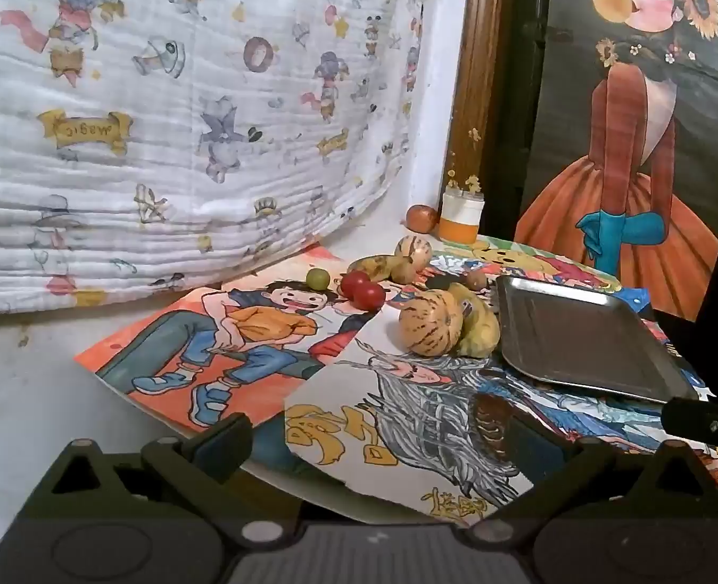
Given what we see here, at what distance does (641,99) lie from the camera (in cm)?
74.1

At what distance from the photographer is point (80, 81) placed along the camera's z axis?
0.178m

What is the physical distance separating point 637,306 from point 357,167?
479mm

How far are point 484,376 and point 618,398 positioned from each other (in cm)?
13.1

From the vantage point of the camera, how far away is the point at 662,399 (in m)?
0.255

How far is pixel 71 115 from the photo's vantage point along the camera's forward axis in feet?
0.597

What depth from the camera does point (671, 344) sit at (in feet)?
1.319

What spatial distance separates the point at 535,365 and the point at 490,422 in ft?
0.412

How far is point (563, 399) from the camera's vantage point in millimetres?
275

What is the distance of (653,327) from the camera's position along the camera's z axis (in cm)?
45.0

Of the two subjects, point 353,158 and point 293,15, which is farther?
point 353,158

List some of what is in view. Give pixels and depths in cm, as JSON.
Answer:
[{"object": "smaller striped melon", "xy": [413, 249], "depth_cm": 52.3}, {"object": "small green grape-like fruit", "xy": [318, 278], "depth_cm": 42.8}]

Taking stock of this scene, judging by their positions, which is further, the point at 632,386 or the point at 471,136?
the point at 471,136

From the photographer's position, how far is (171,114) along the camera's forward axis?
0.832 feet

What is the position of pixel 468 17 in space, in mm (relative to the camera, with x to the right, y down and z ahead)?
(231, -617, 699)

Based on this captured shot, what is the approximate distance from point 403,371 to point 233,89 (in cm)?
27.3

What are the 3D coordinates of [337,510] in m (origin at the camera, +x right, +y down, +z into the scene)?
(-0.011, 0.100, 0.162)

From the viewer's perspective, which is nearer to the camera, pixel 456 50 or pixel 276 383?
pixel 276 383
